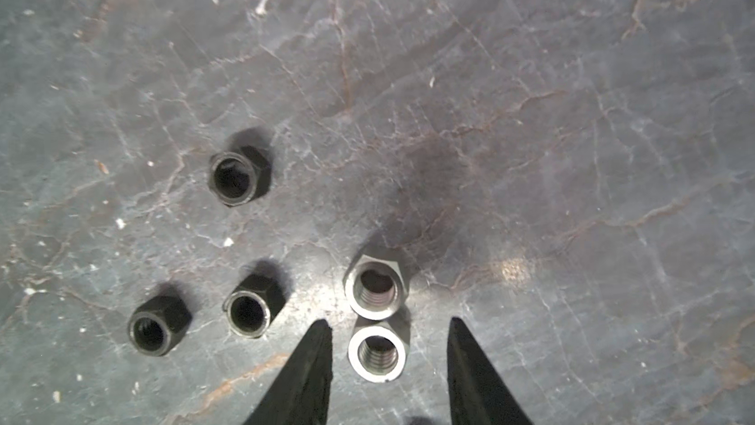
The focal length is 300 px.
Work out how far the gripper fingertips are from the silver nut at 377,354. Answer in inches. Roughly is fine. Approximately 2 in
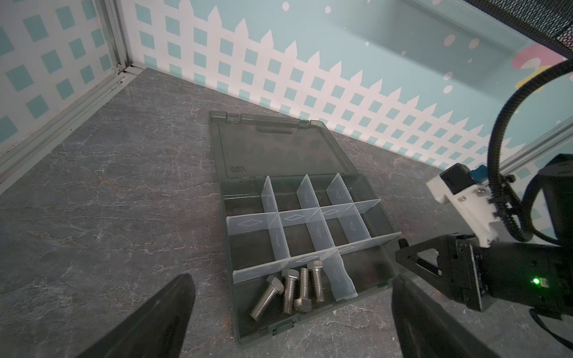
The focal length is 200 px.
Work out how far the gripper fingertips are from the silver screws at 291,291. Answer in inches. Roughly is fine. Approximately 8 in
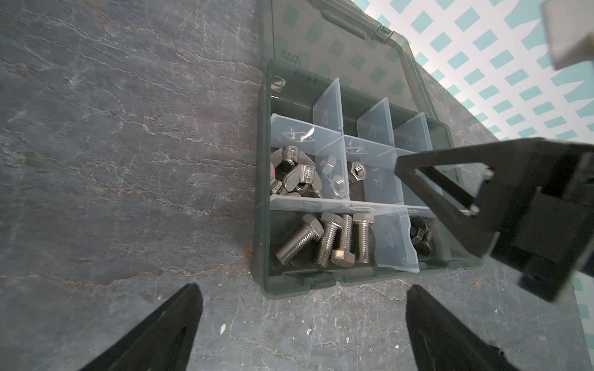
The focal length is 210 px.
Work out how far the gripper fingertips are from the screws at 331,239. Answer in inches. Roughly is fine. Approximately 5 in
